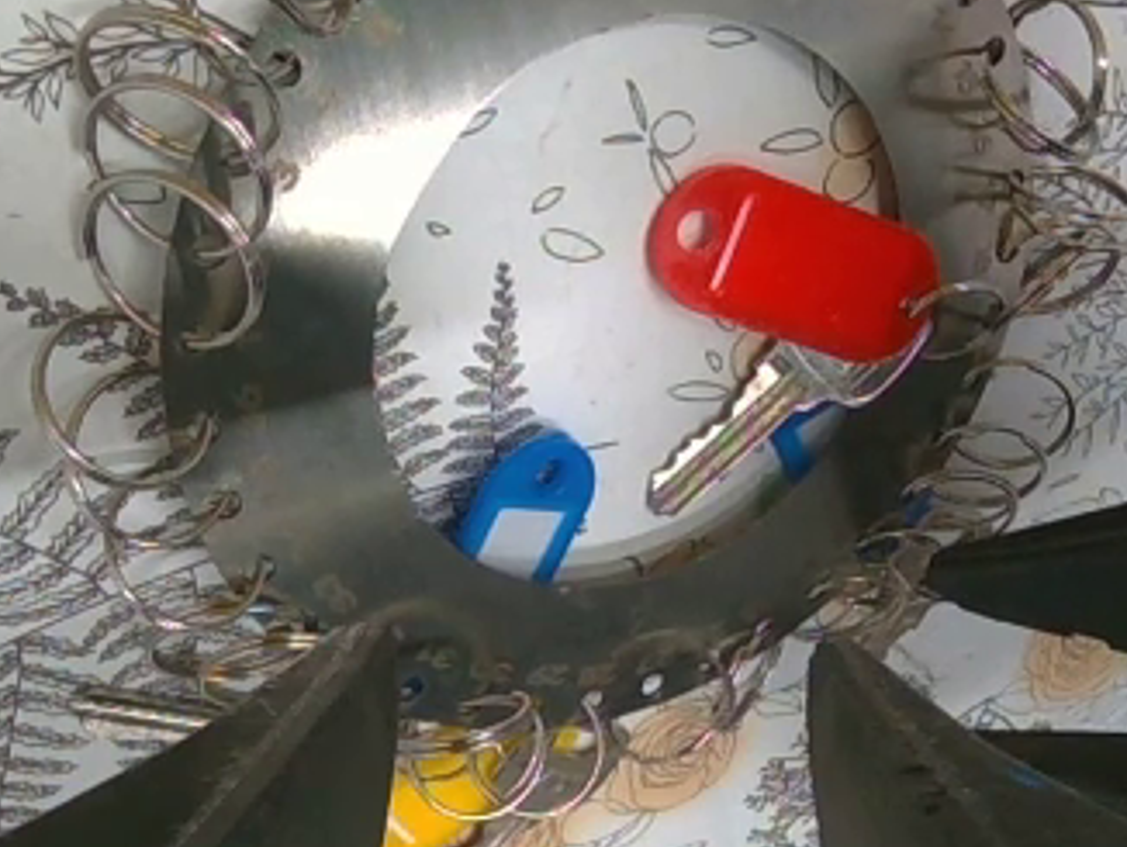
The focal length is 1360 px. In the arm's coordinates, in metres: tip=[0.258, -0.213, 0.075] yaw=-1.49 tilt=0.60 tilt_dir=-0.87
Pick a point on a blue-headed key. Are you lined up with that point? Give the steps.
Blue-headed key: pixel (527, 503)
Going straight down, the gripper lands at: (403, 439)
Offset right in the picture: about 0.016 m
Offset up in the picture: about -0.013 m
Picture right, in the arm's axes = (cos(yaw), sin(yaw)) = (cos(-1.49), sin(-1.49)) = (0.081, -0.997)
Picture up, in the arm's axes = (-sin(yaw), cos(yaw)) = (0.997, 0.081)
Move = offset right * picture right + offset up * picture up = 0.016 * (0.081, -0.997) + (-0.013) * (0.997, 0.081) = (-0.012, -0.017) m
Target = tip + move = (0.258, -0.213) + (-0.012, -0.017) = (0.246, -0.230) m
Length of the move = sqrt((-0.012)^2 + (-0.017)^2) = 0.021 m
Lined up (within 0.02 m)? 0.021 >= 0.02, so no
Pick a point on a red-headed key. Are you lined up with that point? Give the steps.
Red-headed key: pixel (796, 250)
Going straight down, the gripper lands at: (403, 439)
Offset right in the picture: about 0.059 m
Offset up in the picture: about 0.020 m
Picture right, in the arm's axes = (cos(yaw), sin(yaw)) = (cos(-1.49), sin(-1.49)) = (0.081, -0.997)
Picture up, in the arm's axes = (-sin(yaw), cos(yaw)) = (0.997, 0.081)
Move = offset right * picture right + offset up * picture up = 0.059 * (0.081, -0.997) + 0.020 * (0.997, 0.081) = (0.025, -0.057) m
Target = tip + move = (0.258, -0.213) + (0.025, -0.057) = (0.283, -0.270) m
Length of the move = sqrt(0.025^2 + (-0.057)^2) = 0.062 m
Lined up (within 0.02 m)? 0.062 >= 0.02, so no
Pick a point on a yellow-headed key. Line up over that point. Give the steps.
Yellow-headed key: pixel (437, 814)
Going straight down, the gripper lands at: (403, 439)
Offset right in the picture: about 0.000 m
Offset up in the picture: about -0.072 m
Picture right, in the arm's axes = (cos(yaw), sin(yaw)) = (cos(-1.49), sin(-1.49)) = (0.081, -0.997)
Picture up, in the arm's axes = (-sin(yaw), cos(yaw)) = (0.997, 0.081)
Move = offset right * picture right + offset up * picture up = 0.000 * (0.081, -0.997) + (-0.072) * (0.997, 0.081) = (-0.072, -0.006) m
Target = tip + move = (0.258, -0.213) + (-0.072, -0.006) = (0.186, -0.219) m
Length of the move = sqrt((-0.072)^2 + (-0.006)^2) = 0.072 m
Lined up to begin with (within 0.02 m)? 0.072 >= 0.02, so no
